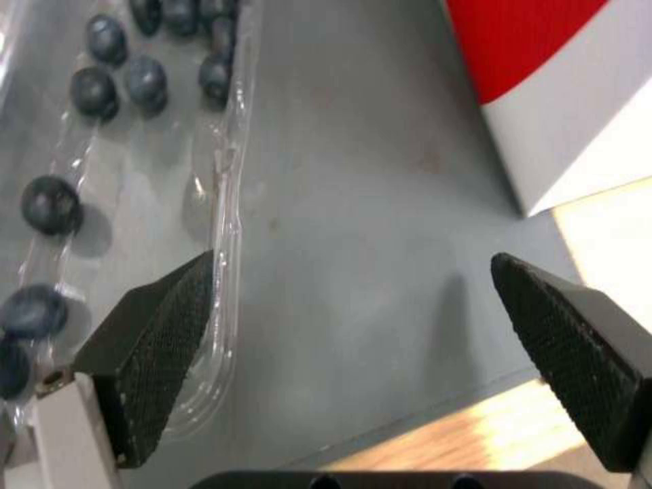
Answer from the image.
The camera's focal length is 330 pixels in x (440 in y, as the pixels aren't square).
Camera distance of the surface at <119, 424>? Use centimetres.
Close to 6.9 centimetres.
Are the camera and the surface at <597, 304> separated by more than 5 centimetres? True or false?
true
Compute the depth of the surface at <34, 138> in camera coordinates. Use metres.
Its depth is about 0.156 metres.
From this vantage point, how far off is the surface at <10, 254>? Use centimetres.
Depth: 13.9 centimetres.
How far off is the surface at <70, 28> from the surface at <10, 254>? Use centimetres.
About 9.9 centimetres.
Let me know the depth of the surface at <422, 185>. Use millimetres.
Estimated at 158 millimetres.
